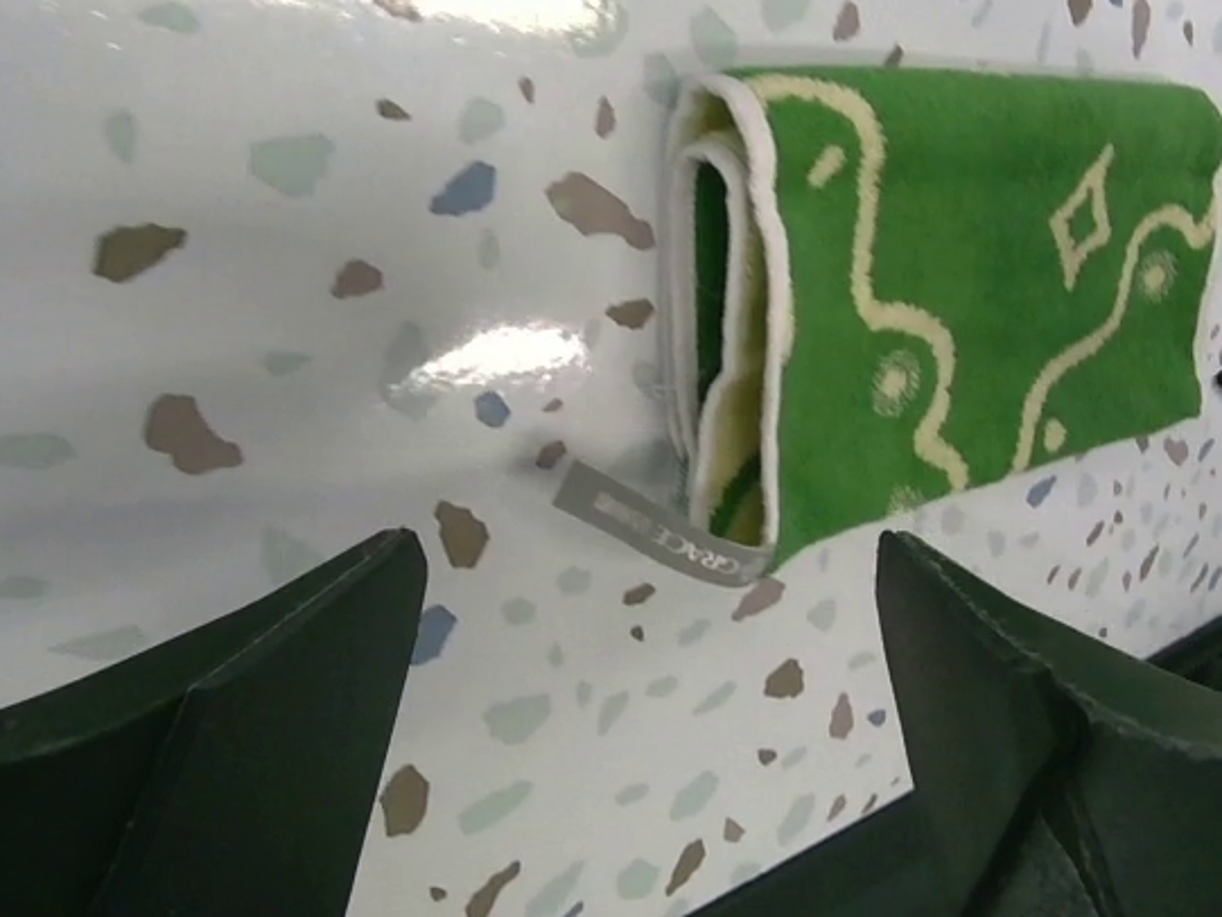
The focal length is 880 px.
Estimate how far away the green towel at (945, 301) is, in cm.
26.5
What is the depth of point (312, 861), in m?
0.103
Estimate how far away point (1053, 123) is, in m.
0.260
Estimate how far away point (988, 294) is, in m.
0.272
